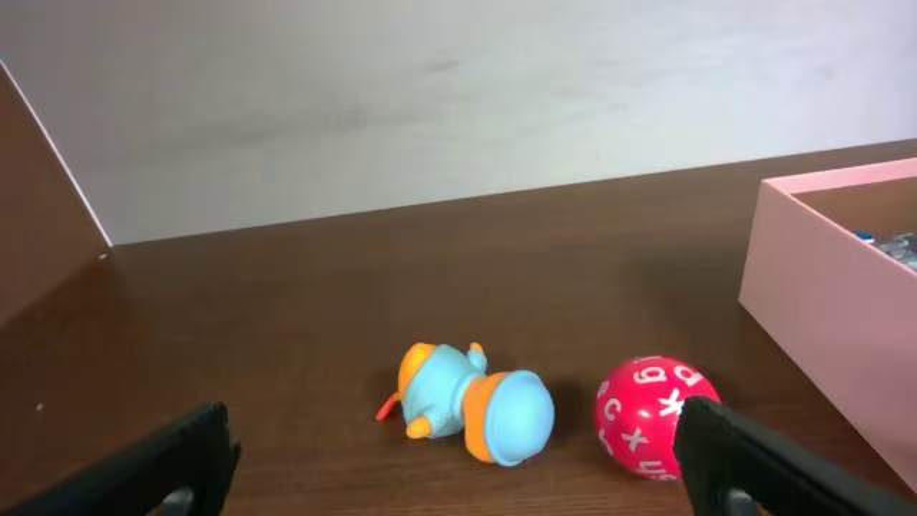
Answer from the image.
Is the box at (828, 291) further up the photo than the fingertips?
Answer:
Yes.
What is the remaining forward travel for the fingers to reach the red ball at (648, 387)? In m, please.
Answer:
0.110 metres from the fingertips.
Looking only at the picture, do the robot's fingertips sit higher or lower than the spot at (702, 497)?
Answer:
The robot's fingertips are higher in the picture.
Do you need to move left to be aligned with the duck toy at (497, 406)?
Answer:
No.
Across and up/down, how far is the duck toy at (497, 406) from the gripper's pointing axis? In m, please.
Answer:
In the gripper's own frame, pointing the fingers straight at the duck toy at (497, 406) calls for a shift of 0.021 metres to the right and 0.112 metres down.
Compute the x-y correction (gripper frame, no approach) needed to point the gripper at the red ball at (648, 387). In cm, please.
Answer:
It's 9.5 centimetres to the right and 8.8 centimetres down in the gripper's frame.
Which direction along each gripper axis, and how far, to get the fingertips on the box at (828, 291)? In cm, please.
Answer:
In the end effector's own frame, reaching the box at (828, 291) takes a move of 20.9 centimetres to the right, 5.9 centimetres down and 15.6 centimetres forward.
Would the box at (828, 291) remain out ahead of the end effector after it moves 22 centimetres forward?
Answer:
No.
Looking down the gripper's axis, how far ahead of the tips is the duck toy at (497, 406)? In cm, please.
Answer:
Around 12.3 centimetres to go.
